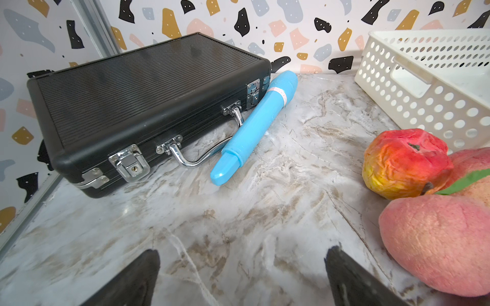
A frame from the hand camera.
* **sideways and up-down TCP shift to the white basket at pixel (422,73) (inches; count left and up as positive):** [-9.2, 3.2]
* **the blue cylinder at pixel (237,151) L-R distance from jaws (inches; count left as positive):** 0.2
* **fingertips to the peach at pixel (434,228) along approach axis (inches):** 1.0
